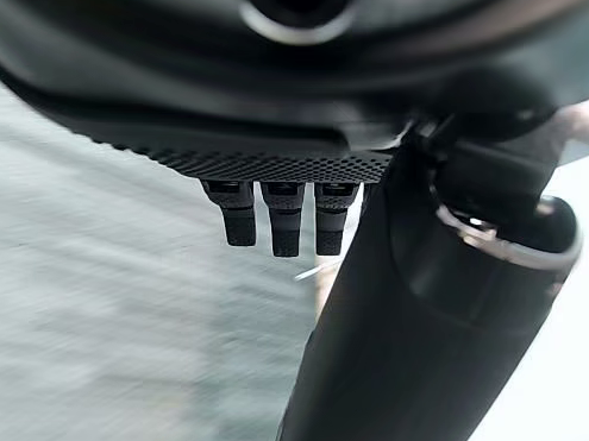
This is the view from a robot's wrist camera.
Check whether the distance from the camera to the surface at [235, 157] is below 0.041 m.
no
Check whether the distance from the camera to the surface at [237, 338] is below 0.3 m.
no
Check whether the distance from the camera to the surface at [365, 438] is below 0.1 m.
yes
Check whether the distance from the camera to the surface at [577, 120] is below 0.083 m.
yes
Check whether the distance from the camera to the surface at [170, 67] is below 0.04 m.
no
